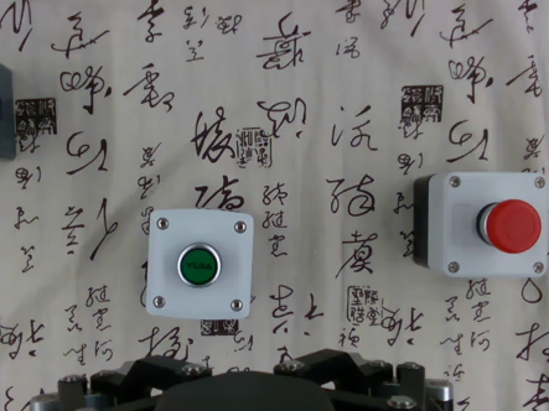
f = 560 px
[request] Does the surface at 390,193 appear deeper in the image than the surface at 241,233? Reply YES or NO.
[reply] YES
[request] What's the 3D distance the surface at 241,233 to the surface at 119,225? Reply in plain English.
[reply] Around 11.8 centimetres.
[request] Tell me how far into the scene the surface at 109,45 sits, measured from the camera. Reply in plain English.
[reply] About 43.9 centimetres.
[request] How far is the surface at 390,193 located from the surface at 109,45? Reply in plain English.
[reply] 25.2 centimetres
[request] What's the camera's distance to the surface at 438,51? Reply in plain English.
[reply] Around 45.4 centimetres.
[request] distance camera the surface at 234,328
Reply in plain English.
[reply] It's 44.5 centimetres away.
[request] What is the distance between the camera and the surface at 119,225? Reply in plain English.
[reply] 43.8 centimetres from the camera.
